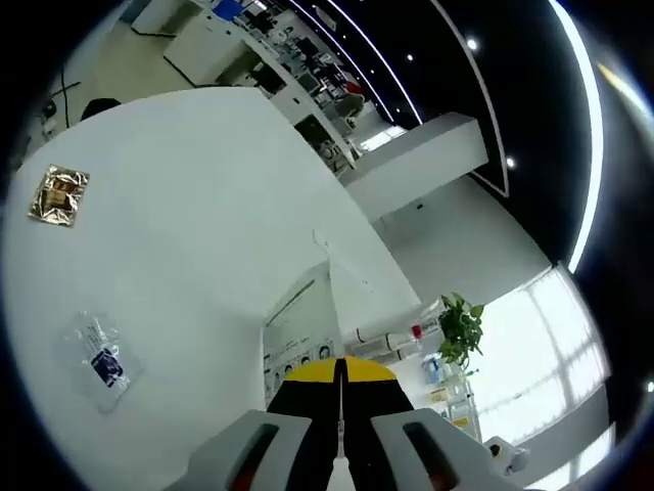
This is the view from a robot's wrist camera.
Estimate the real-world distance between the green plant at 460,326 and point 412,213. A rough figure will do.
286 centimetres
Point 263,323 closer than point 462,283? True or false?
true
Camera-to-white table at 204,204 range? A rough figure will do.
23 centimetres
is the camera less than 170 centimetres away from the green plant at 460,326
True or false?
true
